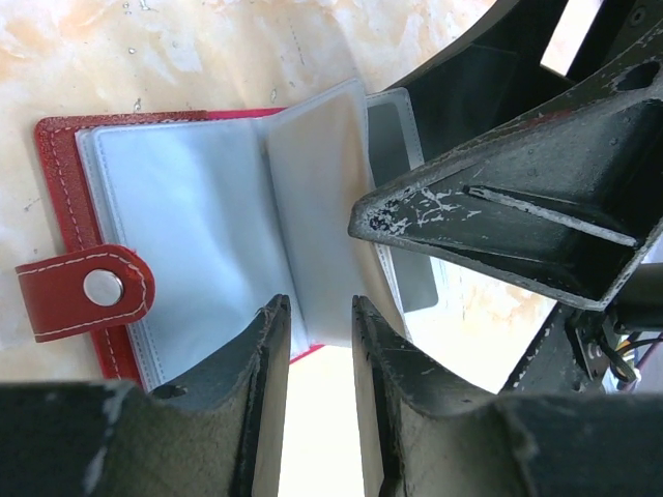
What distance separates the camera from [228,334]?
0.532ft

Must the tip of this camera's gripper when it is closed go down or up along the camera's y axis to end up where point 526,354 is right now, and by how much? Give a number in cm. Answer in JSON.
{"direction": "down", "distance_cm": 5.8}

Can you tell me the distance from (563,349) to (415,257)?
0.823 ft

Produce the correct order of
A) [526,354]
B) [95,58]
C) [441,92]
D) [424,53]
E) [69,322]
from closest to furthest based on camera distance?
1. [69,322]
2. [95,58]
3. [441,92]
4. [424,53]
5. [526,354]

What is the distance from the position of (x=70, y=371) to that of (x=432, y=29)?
27.1 centimetres

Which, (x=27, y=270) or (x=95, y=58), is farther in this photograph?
(x=95, y=58)

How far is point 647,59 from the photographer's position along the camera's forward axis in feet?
0.350

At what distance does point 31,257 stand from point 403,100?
14.2 cm

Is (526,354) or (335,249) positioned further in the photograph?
(526,354)

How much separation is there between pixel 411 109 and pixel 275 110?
0.189 feet

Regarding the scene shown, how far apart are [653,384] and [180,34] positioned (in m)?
0.602

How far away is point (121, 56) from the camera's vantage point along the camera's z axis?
150 millimetres

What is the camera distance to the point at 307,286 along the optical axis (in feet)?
0.593

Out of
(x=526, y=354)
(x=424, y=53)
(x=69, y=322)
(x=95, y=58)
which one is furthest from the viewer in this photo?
(x=526, y=354)

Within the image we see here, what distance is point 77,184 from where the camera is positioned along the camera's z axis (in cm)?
13.3

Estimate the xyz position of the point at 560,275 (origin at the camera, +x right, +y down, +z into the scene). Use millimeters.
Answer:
(72, 9, 141)

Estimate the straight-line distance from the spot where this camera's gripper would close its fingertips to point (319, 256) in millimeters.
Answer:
27

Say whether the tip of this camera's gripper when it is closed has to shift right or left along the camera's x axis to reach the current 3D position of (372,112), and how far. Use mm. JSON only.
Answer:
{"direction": "right", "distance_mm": 20}

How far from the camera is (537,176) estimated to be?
126 mm

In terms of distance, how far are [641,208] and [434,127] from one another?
0.292 ft

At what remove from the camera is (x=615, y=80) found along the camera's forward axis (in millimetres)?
110

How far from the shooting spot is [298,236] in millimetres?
176

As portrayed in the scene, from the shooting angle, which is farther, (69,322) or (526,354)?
(526,354)

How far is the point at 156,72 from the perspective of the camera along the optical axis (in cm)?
15.8

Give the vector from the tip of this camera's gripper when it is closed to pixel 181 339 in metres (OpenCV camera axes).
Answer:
(-0.047, 0.011, 0.001)

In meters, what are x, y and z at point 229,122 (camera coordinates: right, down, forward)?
(-0.039, -0.047, 0.167)

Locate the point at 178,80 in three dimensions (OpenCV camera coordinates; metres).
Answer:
(-0.057, -0.062, 0.163)
